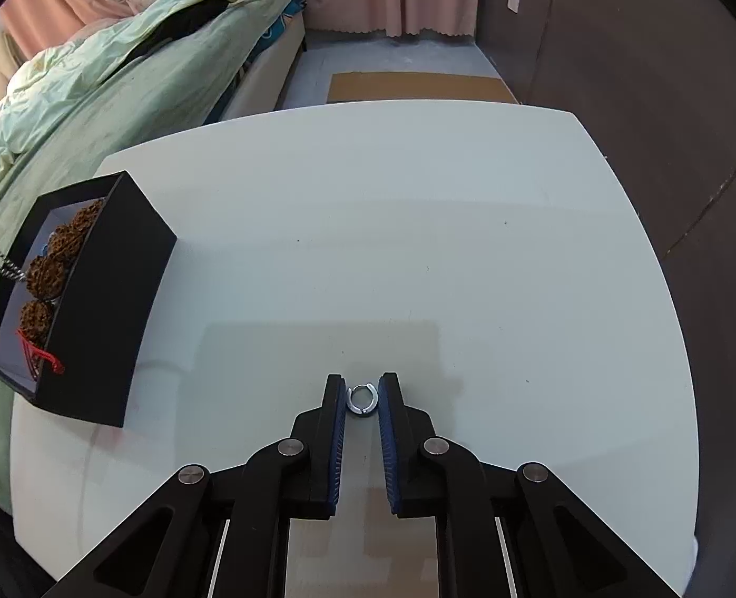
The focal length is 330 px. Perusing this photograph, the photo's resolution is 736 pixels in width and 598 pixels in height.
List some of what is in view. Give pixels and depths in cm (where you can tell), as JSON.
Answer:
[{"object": "rectangular black jewelry box", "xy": [107, 319], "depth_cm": 12.0}, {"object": "red cord", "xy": [56, 364]}, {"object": "smooth white table", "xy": [407, 235], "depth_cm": 15.8}, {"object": "small polished silver hoop earring", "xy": [363, 401]}]

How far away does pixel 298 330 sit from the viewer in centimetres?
14.0

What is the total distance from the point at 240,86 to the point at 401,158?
25.66 inches

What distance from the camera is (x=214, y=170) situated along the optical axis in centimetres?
19.3

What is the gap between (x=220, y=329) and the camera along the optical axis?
0.467 feet

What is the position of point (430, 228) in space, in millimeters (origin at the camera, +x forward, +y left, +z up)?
(159, -32, 35)

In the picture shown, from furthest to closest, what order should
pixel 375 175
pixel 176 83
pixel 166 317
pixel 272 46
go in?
pixel 272 46 > pixel 176 83 > pixel 375 175 > pixel 166 317

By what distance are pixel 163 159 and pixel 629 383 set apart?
1.119 ft

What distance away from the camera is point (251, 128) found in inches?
8.30

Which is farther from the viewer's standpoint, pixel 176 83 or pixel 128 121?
pixel 176 83

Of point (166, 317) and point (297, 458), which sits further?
point (166, 317)

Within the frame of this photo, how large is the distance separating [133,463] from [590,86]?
0.977 m

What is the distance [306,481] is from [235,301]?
0.104 m

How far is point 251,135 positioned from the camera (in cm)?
20.7

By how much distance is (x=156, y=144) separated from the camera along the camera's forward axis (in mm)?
219

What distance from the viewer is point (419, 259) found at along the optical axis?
5.97 inches

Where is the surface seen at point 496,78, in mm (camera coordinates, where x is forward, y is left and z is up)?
(1032, -534, 905)

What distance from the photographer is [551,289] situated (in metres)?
0.139
